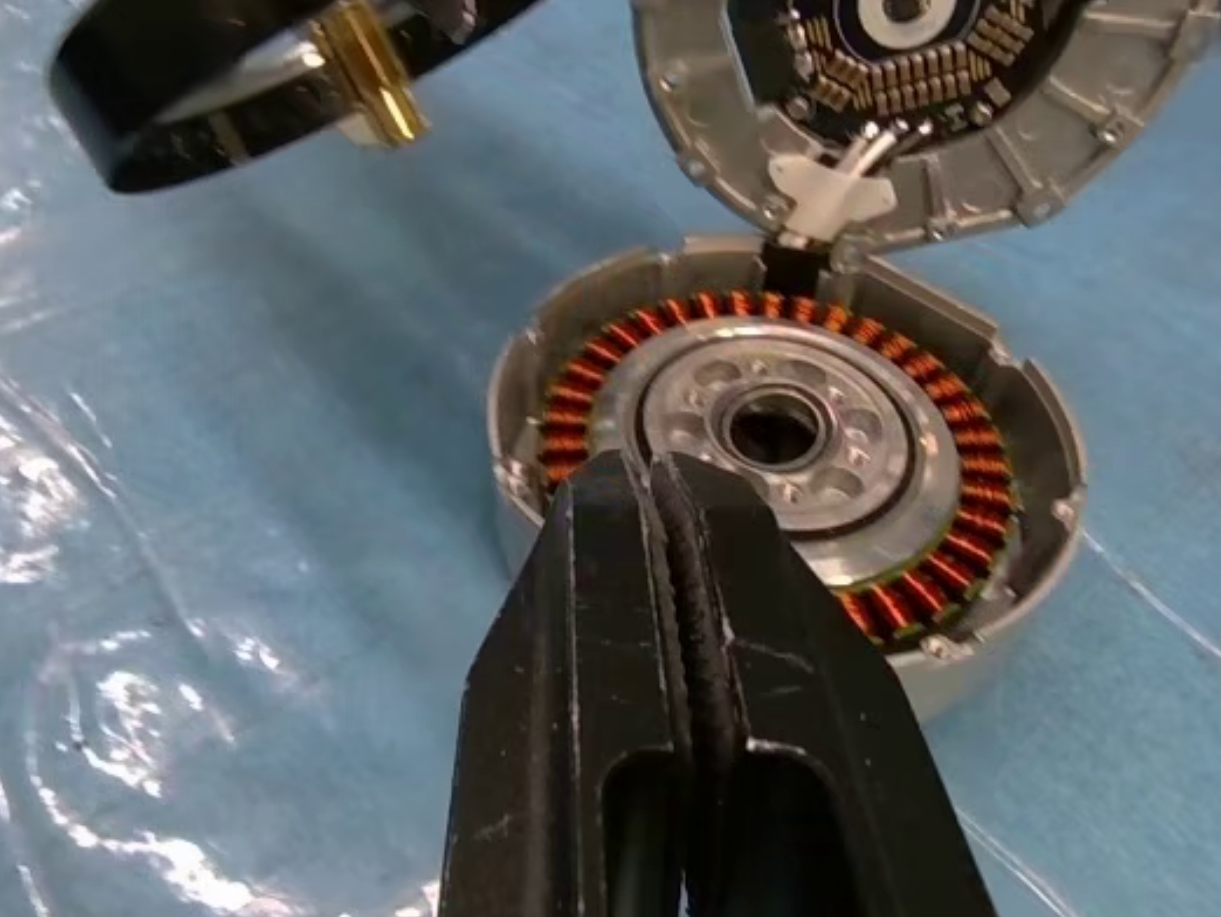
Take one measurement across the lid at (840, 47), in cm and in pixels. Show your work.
Physical size ~ 9.0 cm
Endpoints: (637, 47), (1205, 47)
Size in pixels = 1205 - 637 = 568 px
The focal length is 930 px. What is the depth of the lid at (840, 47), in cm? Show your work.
Depth = focal length * physical size / size in pixels = 930 * 9.0 / 568 = 14.7 cm
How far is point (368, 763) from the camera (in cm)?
14.3
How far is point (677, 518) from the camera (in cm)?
8.1
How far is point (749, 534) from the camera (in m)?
0.077
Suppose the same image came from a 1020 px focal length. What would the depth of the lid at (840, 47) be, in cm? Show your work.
Depth = focal length * physical size / size in pixels = 1020 * 9.0 / 568 = 16.2 cm
